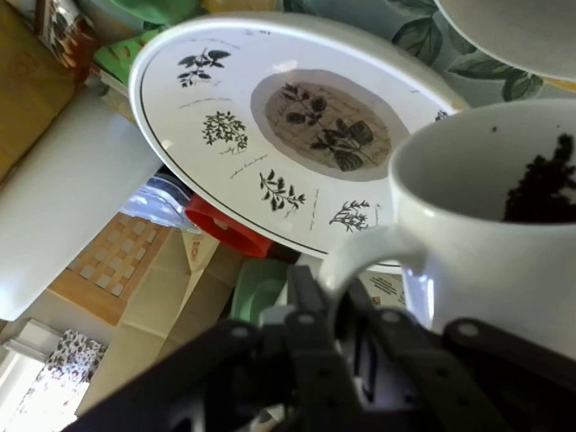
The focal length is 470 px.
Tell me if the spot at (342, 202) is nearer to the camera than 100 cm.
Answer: Yes.
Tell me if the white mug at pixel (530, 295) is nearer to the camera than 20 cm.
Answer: Yes.
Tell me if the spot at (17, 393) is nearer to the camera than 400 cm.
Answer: Yes.
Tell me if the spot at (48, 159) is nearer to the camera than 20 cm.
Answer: No.
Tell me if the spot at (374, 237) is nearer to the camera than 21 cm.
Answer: Yes.
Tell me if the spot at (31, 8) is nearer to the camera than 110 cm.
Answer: Yes.
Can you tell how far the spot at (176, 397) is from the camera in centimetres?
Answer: Somewhere near 9.0 cm.
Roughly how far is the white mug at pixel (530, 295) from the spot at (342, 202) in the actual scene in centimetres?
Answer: My estimate is 35.0 cm.
